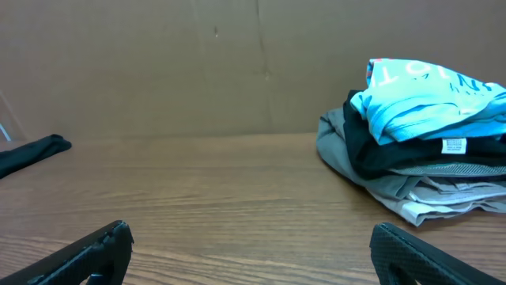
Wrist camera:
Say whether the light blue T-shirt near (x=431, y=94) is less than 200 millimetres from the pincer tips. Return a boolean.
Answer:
false
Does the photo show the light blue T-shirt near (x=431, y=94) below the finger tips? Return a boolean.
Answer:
false
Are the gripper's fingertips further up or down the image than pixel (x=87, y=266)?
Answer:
up
